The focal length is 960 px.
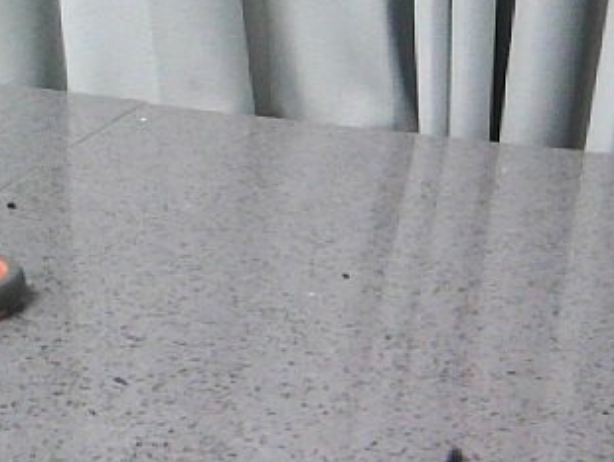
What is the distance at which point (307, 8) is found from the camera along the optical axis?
69.0 centimetres

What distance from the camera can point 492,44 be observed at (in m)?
0.646

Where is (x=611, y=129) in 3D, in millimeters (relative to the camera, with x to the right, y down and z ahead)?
(205, -69, 640)

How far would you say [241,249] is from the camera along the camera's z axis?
444mm

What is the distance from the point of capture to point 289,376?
0.335 metres

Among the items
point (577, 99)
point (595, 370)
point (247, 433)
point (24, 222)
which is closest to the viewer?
point (247, 433)

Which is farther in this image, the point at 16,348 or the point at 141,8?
the point at 141,8

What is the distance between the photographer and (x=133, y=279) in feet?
1.341

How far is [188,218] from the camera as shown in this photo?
48.1 centimetres

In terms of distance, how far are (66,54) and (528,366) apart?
0.470m

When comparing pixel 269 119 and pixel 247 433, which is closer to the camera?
pixel 247 433

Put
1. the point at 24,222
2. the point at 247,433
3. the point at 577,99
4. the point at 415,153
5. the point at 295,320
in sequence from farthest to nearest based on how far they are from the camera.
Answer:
the point at 577,99
the point at 415,153
the point at 24,222
the point at 295,320
the point at 247,433

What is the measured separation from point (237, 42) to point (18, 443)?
1.430ft

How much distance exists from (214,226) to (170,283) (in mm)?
71

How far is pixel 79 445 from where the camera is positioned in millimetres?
293

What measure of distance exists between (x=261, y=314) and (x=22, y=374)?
0.091 m

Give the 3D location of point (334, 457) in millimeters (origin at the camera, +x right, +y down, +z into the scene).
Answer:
(8, 68, 290)

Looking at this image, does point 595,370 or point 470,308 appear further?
point 470,308

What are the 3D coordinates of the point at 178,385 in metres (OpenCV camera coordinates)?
(-0.042, 0.052, 0.327)

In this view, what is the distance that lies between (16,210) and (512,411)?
27.2 centimetres

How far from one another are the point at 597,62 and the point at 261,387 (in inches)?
16.37

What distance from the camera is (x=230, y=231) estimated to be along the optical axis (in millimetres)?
466

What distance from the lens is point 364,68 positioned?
27.39 inches
